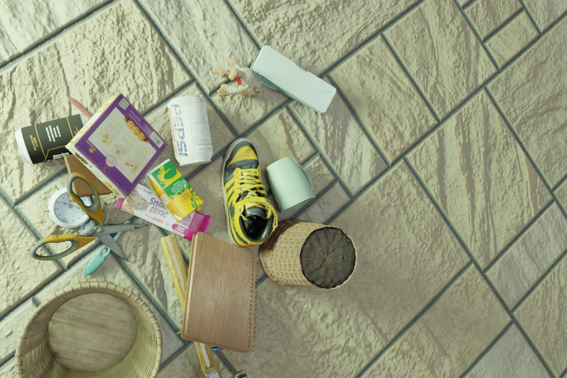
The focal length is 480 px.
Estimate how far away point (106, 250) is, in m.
0.96
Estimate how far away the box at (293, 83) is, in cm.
108.5
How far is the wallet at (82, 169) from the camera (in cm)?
94.2
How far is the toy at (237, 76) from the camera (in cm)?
104.8
